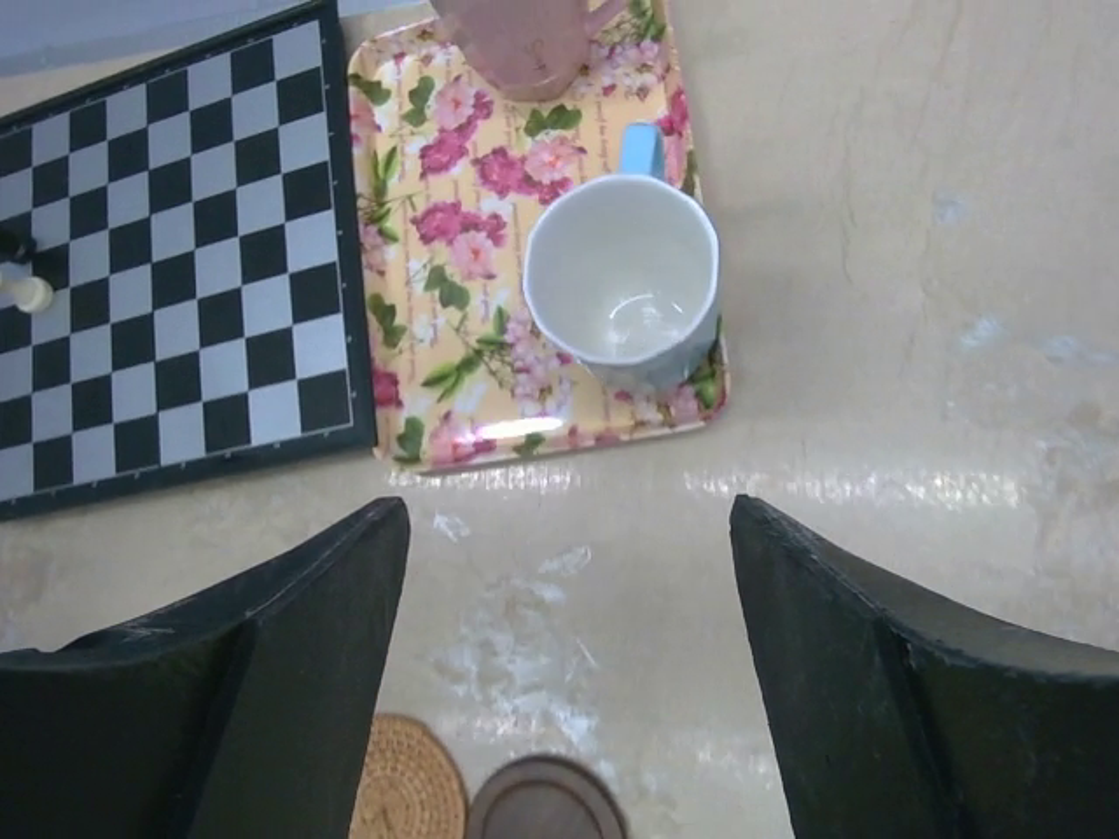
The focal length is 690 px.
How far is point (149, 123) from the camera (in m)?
0.488
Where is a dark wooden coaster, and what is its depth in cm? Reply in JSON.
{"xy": [542, 796], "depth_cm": 36.7}
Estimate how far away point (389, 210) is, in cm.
44.7
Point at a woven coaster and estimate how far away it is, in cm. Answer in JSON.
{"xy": [413, 790], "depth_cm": 38.5}
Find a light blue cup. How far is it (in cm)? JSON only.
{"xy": [623, 252], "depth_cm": 33.4}
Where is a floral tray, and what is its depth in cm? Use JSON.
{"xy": [460, 166], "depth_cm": 43.6}
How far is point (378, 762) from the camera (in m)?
0.393
